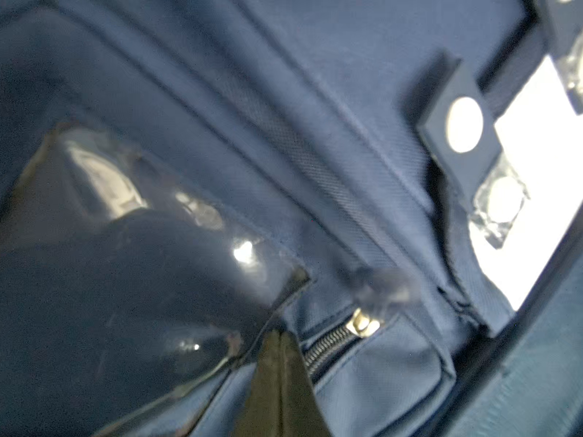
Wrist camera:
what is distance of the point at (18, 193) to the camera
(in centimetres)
5.8 centimetres
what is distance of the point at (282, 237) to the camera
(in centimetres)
9.3 centimetres
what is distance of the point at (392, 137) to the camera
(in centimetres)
7.9 centimetres
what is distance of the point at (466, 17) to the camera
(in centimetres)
8.6 centimetres
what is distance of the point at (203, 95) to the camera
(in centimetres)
6.1 centimetres
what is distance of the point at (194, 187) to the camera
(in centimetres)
7.4 centimetres
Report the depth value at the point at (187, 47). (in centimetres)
5.5 centimetres
